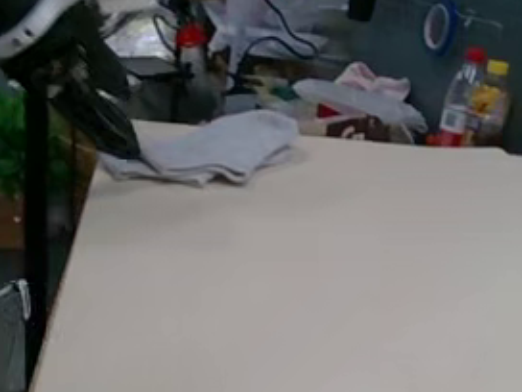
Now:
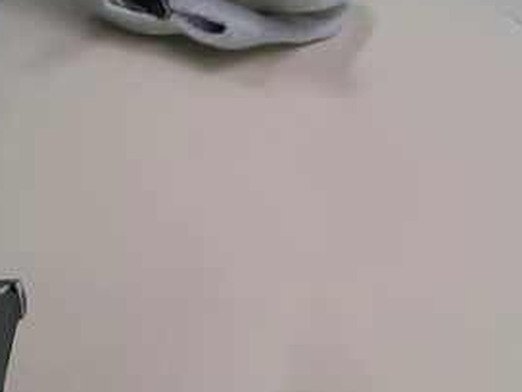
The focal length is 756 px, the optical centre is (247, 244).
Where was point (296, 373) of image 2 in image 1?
out of view
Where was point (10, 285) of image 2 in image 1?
on the gripper
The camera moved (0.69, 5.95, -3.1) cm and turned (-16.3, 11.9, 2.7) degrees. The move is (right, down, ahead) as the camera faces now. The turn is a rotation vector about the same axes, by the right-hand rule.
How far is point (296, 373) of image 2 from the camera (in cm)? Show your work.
In image 1: out of view, so can't triangulate
Depth by eye ≈ 20.4 cm
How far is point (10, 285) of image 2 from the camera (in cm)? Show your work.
In image 1: it moves with the camera, so can't triangulate
Depth by eye ≈ 9.7 cm
